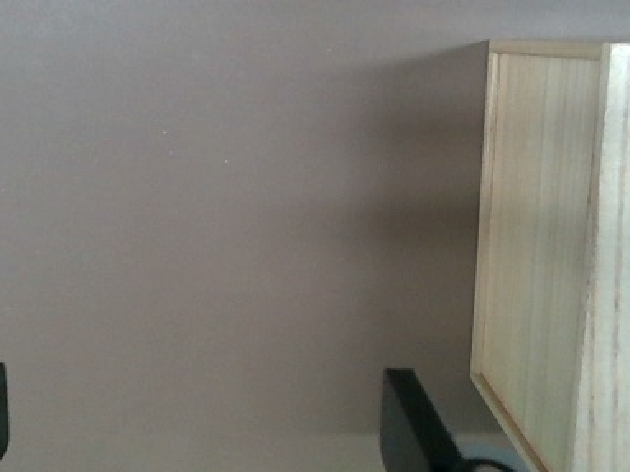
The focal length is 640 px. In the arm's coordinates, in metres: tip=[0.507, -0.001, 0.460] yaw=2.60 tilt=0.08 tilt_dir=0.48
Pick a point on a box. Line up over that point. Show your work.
Box: at (601, 259)
Where the gripper would land: (244, 155)
Gap right in the picture ~ 0.238 m
Gap up in the picture ~ -0.041 m
Picture right, in the arm's axes = (cos(yaw), sin(yaw)) = (cos(2.60), sin(2.60)) = (-0.857, 0.516)
Picture up, in the arm's axes = (-sin(yaw), cos(yaw)) = (-0.516, -0.857)
Move = gap right * picture right + gap up * picture up = 0.238 * (-0.857, 0.516) + (-0.041) * (-0.516, -0.857) = (-0.183, 0.158) m
Goal = tip + move = (0.507, -0.001) + (-0.183, 0.158) = (0.324, 0.157) m
Distance to move = sqrt((-0.183)**2 + 0.158**2) = 0.242 m
Lined up before the move (within 0.02 m)? 0.242 >= 0.02, so no
